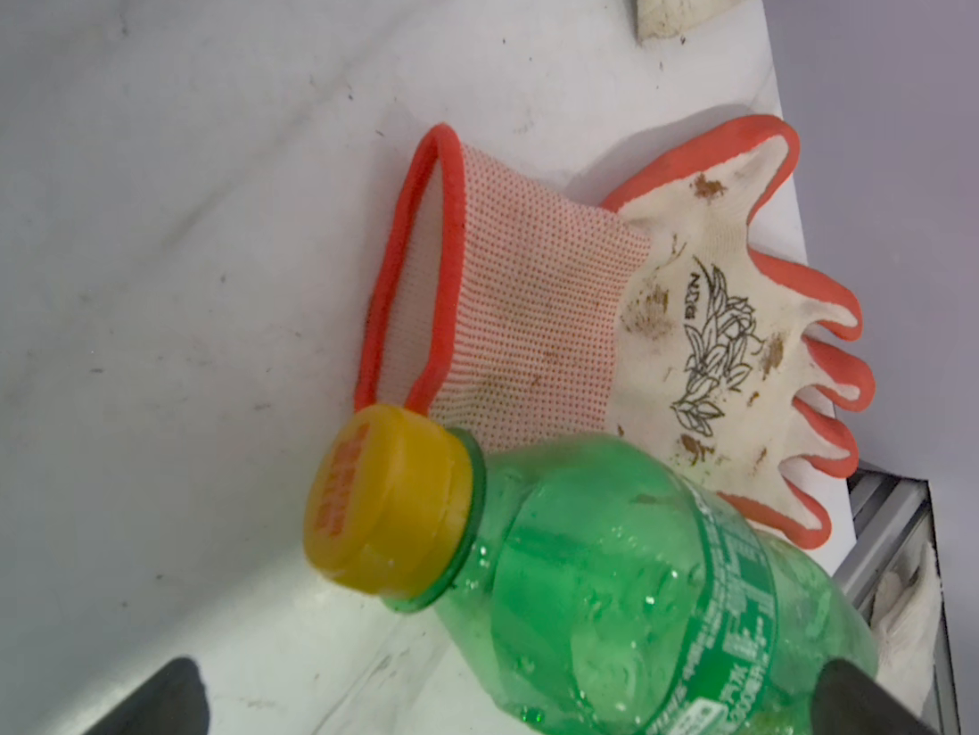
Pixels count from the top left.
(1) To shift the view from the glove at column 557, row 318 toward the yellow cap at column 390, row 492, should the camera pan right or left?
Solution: left
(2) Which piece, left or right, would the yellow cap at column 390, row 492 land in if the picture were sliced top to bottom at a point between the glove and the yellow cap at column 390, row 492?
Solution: left
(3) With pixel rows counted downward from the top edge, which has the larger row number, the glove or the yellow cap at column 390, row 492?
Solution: the yellow cap
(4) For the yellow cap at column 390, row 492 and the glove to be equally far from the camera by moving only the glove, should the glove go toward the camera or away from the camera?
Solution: toward the camera
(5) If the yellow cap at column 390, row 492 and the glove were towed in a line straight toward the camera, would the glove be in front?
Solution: no
